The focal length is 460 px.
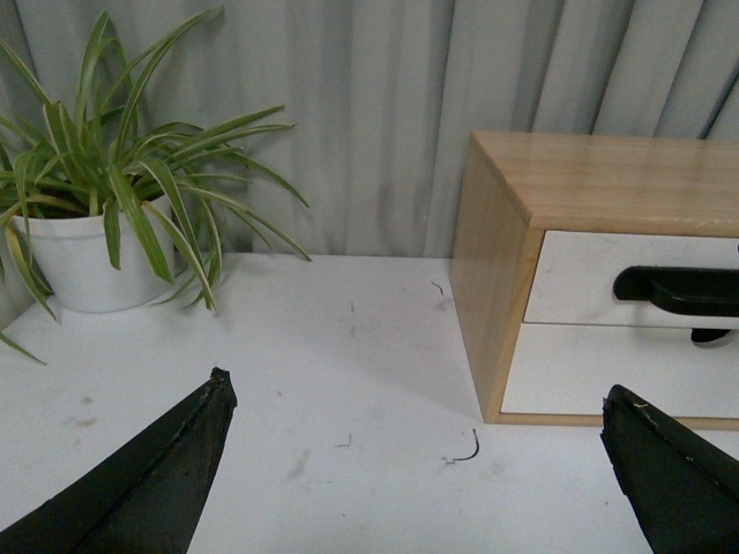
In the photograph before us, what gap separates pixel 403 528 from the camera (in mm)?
339

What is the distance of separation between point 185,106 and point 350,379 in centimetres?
40.8

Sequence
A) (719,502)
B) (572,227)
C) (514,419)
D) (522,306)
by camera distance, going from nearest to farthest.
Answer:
(719,502) → (572,227) → (522,306) → (514,419)

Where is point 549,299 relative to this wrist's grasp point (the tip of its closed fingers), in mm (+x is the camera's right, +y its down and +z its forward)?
(128, -9, 249)

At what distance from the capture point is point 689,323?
1.169 feet

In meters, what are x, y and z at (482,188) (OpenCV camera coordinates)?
(0.115, -0.097, 0.470)

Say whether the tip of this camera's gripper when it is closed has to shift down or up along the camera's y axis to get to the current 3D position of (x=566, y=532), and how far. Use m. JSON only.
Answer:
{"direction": "down", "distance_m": 0.163}

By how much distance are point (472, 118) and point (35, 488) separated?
574 mm

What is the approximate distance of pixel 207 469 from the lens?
8.9 cm

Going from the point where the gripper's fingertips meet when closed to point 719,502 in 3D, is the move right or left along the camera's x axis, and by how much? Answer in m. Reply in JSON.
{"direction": "right", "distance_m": 0.045}

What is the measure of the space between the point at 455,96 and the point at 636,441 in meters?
0.53

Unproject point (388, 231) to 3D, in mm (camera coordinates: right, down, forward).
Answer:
(29, -78, 684)

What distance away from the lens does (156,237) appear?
0.51m

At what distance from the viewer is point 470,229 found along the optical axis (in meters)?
0.52

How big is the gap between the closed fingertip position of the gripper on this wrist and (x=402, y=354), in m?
0.41

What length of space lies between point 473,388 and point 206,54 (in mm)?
499

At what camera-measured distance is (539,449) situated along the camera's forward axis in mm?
401

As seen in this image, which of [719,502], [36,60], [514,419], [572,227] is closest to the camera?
[719,502]

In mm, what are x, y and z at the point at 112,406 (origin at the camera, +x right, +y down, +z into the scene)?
(-241, 116, 430)

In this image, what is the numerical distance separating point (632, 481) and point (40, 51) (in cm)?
69.6

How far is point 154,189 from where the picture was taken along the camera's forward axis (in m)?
0.51

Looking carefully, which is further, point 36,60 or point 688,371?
point 36,60

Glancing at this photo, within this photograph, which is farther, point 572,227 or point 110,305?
point 110,305

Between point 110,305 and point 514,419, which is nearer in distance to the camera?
point 514,419

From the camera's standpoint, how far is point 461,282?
55.8 cm

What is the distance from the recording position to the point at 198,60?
56.0cm

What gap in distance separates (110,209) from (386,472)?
0.35m
